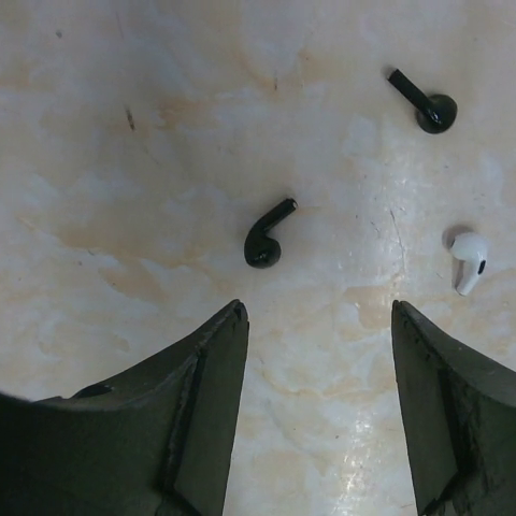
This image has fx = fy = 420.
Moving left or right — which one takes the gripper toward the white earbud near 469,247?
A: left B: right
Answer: B
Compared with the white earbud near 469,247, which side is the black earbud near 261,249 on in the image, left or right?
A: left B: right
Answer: A
